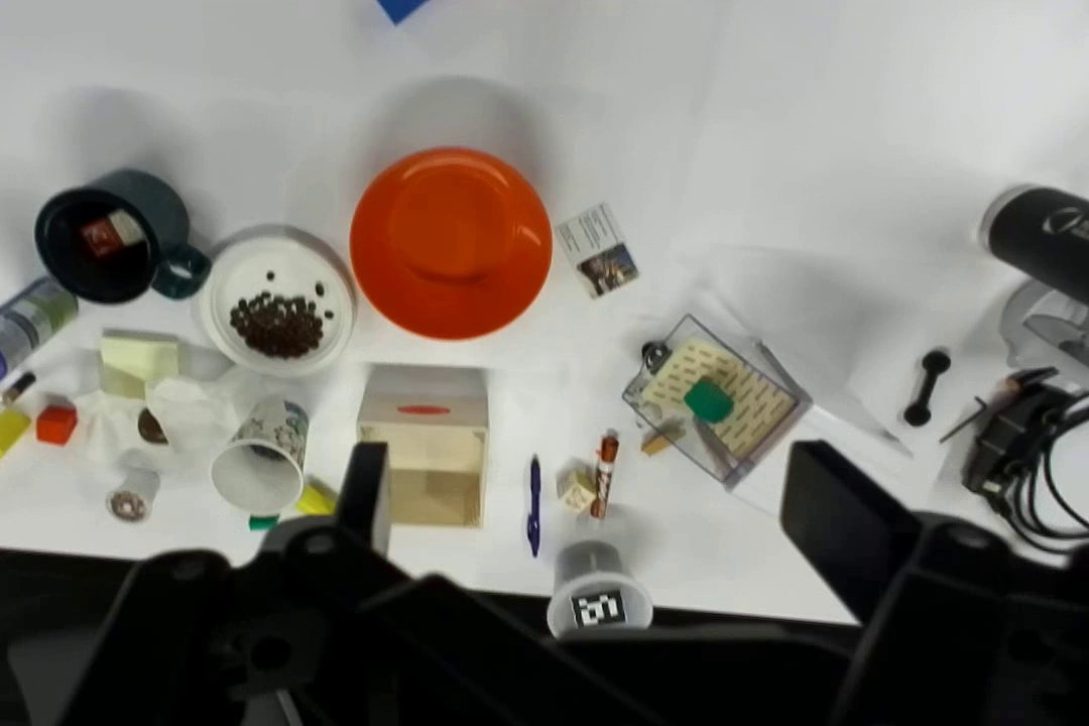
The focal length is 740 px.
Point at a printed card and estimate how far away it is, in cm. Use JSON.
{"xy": [596, 249], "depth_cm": 68.2}
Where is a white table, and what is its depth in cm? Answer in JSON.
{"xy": [755, 121], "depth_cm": 62.1}
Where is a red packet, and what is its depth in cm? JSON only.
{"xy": [100, 237], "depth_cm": 65.7}
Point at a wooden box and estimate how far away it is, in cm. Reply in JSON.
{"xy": [422, 397], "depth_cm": 75.7}
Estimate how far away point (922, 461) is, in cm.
77.9
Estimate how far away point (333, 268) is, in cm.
69.7
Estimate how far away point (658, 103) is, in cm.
61.8
